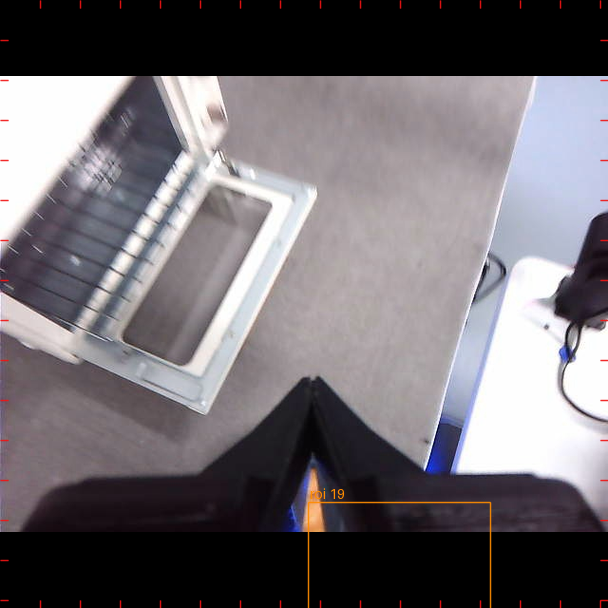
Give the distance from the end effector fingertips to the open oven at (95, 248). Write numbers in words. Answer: Forty-one centimetres.
